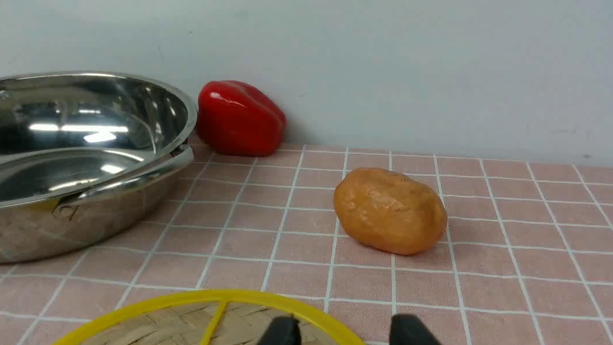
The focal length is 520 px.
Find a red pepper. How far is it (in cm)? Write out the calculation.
Pixel: (241, 120)
Edge pixels: (238, 155), (244, 83)
Span in the image = √((244 − 238)² + (155 − 83)²) = 72 px
Actual span ≈ 6.9 cm
Distance from the camera = focal length × actual span ÷ span in the image = 520 × 6.9 ÷ 72 = 49.8 cm
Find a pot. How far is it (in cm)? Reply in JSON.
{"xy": [69, 149], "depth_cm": 52.3}
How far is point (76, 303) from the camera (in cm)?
34.4
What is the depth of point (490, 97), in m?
0.512
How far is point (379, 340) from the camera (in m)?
0.321
